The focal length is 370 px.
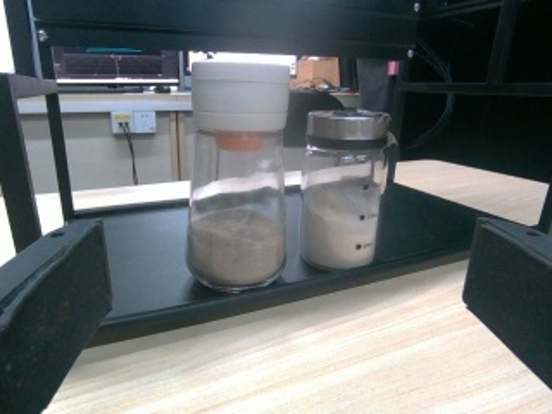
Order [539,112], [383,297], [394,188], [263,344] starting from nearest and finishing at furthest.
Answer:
[263,344] < [383,297] < [394,188] < [539,112]

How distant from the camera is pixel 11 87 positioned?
0.135 metres

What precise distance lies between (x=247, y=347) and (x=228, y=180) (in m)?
0.097

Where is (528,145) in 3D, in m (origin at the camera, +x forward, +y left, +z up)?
(1.464, -0.942, 0.229)

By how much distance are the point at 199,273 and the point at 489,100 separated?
1.635 m

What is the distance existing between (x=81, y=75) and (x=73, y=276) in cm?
192.0

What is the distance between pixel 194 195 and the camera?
0.236m

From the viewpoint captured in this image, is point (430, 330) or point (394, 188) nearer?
point (430, 330)

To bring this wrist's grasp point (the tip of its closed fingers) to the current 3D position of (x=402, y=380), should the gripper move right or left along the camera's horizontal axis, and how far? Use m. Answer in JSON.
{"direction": "right", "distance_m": 0.061}

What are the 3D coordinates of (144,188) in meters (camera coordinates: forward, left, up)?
(0.534, 0.193, 0.026)

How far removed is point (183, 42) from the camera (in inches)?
13.65

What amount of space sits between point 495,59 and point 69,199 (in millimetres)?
446

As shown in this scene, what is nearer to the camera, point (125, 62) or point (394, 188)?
point (394, 188)

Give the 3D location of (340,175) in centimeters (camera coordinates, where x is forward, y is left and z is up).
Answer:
(26.4, -4.4, 2.2)

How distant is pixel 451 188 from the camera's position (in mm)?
587

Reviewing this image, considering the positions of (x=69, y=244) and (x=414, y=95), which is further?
(x=414, y=95)

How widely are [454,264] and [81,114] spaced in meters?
1.490

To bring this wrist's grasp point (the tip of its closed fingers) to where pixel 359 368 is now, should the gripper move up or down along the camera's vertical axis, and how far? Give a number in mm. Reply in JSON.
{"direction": "down", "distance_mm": 78}

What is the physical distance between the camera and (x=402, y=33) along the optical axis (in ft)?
1.499

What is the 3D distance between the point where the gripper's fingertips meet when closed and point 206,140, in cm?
12.2

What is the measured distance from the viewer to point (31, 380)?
58 mm

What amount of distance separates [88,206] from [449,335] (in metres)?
0.404

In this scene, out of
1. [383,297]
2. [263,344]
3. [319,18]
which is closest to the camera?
[263,344]

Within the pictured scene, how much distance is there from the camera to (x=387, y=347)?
8.58 inches

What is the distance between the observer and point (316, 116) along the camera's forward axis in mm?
267

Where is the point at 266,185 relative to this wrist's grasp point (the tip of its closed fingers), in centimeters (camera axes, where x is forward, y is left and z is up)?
(11.7, 0.9, 2.0)

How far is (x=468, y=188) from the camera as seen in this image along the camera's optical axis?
58.9 centimetres
